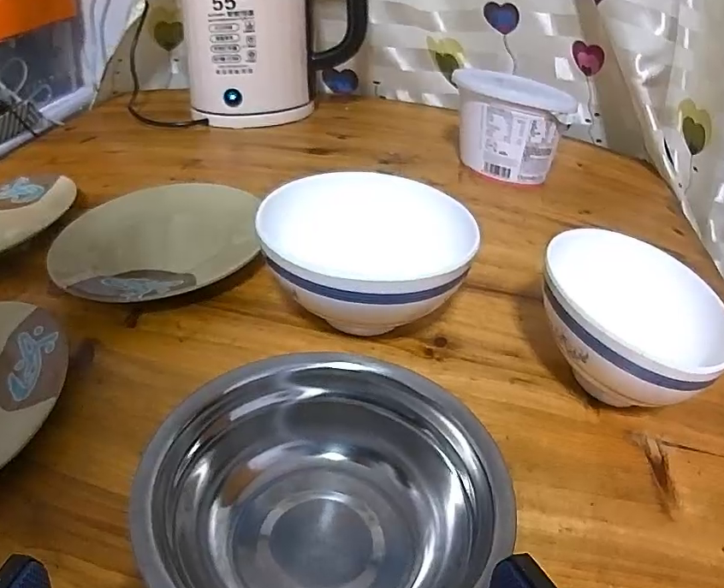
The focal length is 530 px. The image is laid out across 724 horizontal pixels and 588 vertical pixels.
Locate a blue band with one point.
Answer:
[371, 296]

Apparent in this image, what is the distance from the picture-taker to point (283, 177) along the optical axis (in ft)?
1.462

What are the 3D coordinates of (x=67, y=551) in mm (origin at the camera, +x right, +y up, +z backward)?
(-116, -100, -167)

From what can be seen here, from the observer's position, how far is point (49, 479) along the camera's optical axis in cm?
19.3

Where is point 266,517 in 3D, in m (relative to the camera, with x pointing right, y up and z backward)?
(-0.036, -0.086, -0.187)

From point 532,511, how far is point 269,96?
0.490 m

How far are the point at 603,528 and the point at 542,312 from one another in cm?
14.9

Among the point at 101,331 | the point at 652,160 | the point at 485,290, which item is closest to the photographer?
the point at 101,331

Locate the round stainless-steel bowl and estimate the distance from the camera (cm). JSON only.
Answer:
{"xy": [322, 514], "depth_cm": 19.2}

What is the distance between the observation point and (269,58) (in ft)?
1.711

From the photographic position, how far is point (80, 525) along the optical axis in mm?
178

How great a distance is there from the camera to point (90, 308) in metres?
0.291

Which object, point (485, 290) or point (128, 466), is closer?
point (128, 466)

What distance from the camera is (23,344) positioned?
0.251 meters

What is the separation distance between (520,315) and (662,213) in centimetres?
30.6

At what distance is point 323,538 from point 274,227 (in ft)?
0.506

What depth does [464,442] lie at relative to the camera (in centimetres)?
18.9

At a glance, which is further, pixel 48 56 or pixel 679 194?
pixel 48 56

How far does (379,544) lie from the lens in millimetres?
185
